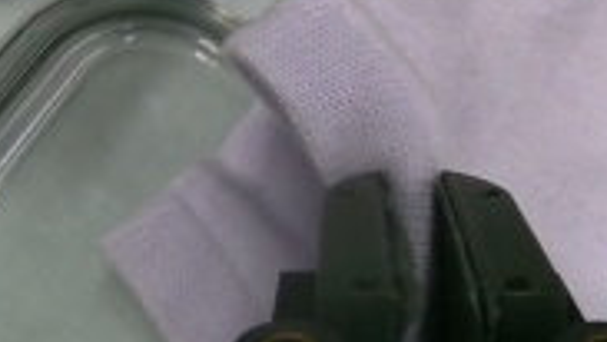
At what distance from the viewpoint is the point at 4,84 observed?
0.144m

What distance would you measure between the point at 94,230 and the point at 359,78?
6.7cm

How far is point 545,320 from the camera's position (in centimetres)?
7.4

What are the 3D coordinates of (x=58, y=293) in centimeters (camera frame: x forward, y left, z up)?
(13.4, 4.5, -2.3)

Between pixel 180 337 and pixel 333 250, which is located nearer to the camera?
pixel 333 250

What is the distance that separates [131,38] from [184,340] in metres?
0.066

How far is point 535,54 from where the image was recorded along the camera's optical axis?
0.143m

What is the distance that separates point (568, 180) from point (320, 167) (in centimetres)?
5.9

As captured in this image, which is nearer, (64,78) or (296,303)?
(296,303)

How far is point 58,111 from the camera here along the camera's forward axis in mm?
145

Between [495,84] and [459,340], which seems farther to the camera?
[495,84]

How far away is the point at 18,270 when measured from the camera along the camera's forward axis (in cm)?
13.3

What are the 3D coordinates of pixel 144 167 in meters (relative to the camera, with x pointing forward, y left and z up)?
(0.146, 0.032, 0.001)

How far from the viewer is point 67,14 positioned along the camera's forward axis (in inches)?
5.99

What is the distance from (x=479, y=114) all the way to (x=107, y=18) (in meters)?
0.079

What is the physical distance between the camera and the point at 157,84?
153mm

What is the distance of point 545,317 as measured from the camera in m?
0.074

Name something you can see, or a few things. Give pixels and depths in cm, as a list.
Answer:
- sock [568,4]: 15.1 cm
